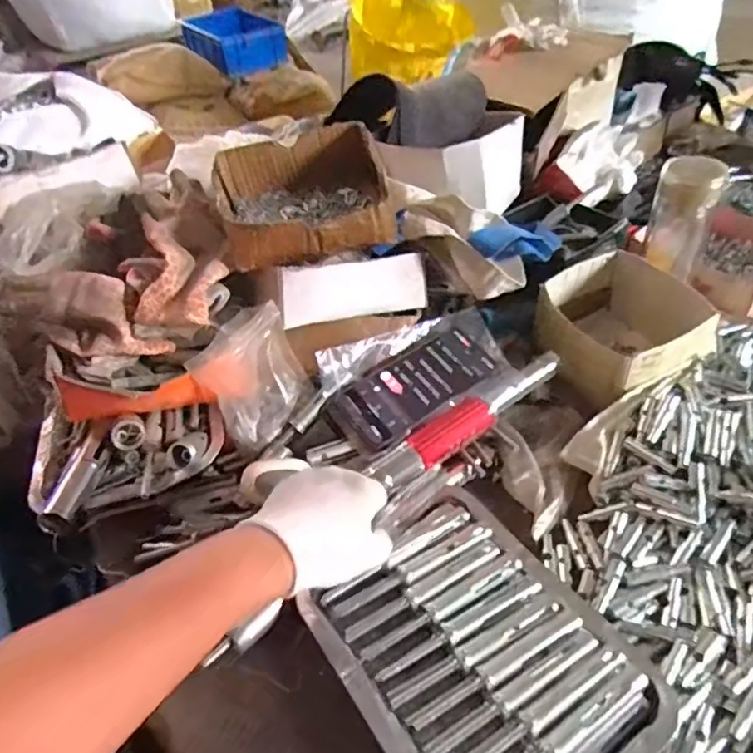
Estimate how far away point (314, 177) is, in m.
0.59
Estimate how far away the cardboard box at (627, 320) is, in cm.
64.7
